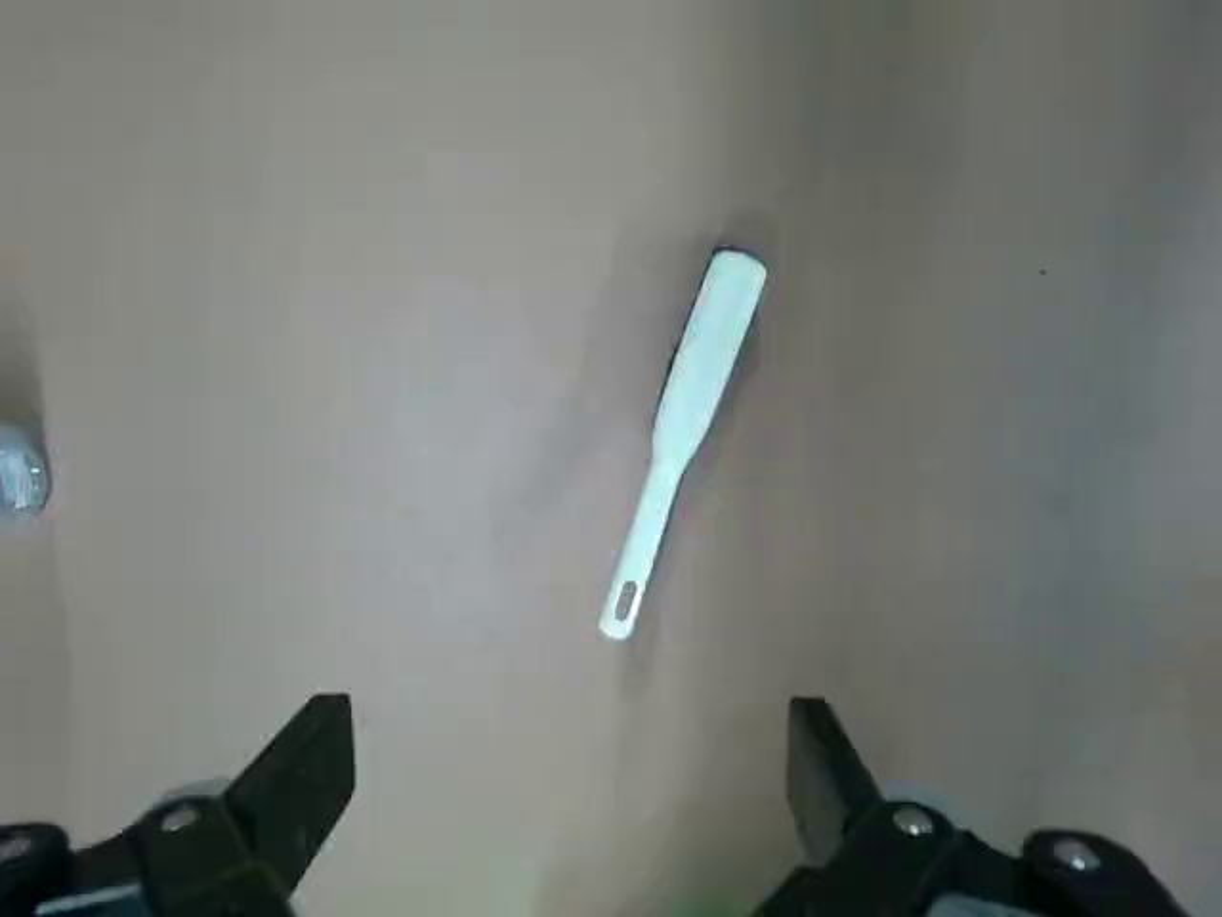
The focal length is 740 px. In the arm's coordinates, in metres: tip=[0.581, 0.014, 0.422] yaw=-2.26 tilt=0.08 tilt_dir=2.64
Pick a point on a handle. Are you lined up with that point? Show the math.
Handle: at (621, 610)
Spot straight below the gripper: (604, 423)
Gap right in the picture ≈ 0.013 m
Gap up in the picture ≈ -0.119 m
Picture right, in the arm's axes = (cos(yaw), sin(yaw)) = (cos(-2.26), sin(-2.26)) = (-0.636, -0.772)
Picture up, in the arm's axes = (-sin(yaw), cos(yaw)) = (0.772, -0.636)
Move = gap right × picture right + gap up × picture up = 0.013 × (-0.636, -0.772) + (-0.119) × (0.772, -0.636) = (-0.100, 0.066) m
Goal = tip + move = (0.581, 0.014) + (-0.100, 0.066) = (0.481, 0.080) m
Distance to move = √((-0.100)² + 0.066²) = 0.120 m
Lined up (within 0.02 m)? 0.120 ≥ 0.02, so no
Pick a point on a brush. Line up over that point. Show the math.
Brush: at (732, 285)
Spot straight below the gripper: (604, 423)
Gap right in the picture ≈ 0.086 m
Gap up in the picture ≈ 0.100 m
Picture right, in the arm's axes = (cos(yaw), sin(yaw)) = (cos(-2.26), sin(-2.26)) = (-0.636, -0.772)
Picture up, in the arm's axes = (-sin(yaw), cos(yaw)) = (0.772, -0.636)
Move = gap right × picture right + gap up × picture up = 0.086 × (-0.636, -0.772) + 0.100 × (0.772, -0.636) = (0.023, -0.130) m
Goal = tip + move = (0.581, 0.014) + (0.023, -0.130) = (0.604, -0.116) m
Distance to move = √(0.023² + (-0.130)²) = 0.132 m
Lined up before moving (within 0.02 m)? 0.132 ≥ 0.02, so no
